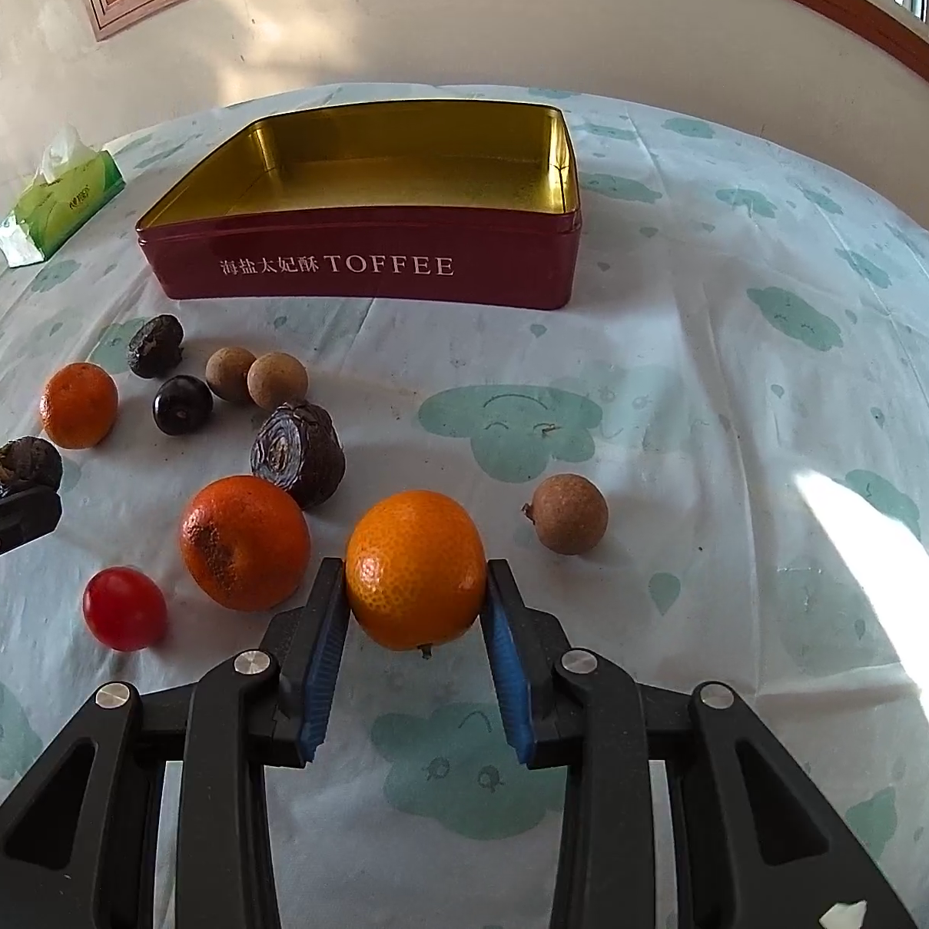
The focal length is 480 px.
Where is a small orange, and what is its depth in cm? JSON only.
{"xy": [416, 568], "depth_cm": 10.1}
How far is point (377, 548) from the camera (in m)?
0.10
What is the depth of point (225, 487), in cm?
13.2
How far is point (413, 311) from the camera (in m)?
0.21
